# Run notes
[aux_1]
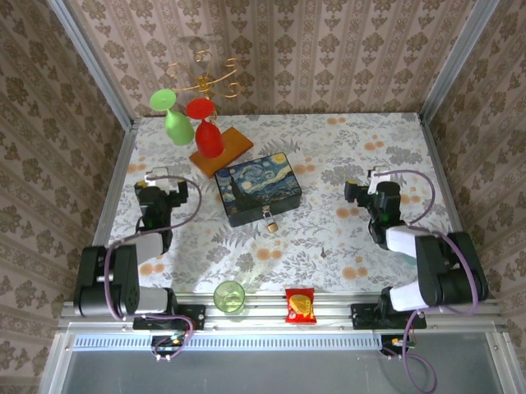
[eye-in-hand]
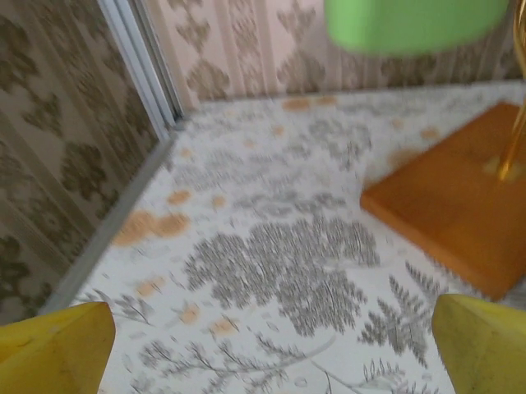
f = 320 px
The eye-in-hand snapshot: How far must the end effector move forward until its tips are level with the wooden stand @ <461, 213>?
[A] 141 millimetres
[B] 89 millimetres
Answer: A
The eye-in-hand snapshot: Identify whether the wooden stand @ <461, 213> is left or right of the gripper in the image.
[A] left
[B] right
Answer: B
